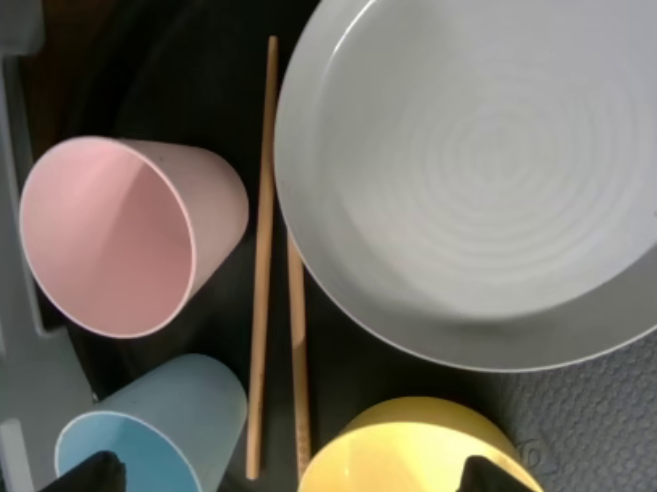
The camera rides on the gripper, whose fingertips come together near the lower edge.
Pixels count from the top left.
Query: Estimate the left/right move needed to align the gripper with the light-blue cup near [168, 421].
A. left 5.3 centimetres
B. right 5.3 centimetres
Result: A.
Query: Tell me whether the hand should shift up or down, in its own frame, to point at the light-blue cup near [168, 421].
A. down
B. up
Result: A.
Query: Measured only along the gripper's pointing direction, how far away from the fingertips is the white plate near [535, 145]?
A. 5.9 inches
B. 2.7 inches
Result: A.
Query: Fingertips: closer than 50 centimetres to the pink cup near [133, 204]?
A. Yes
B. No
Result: A.
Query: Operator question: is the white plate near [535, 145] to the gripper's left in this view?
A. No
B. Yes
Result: A.
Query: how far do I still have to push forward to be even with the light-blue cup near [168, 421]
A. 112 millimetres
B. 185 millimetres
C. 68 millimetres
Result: A.
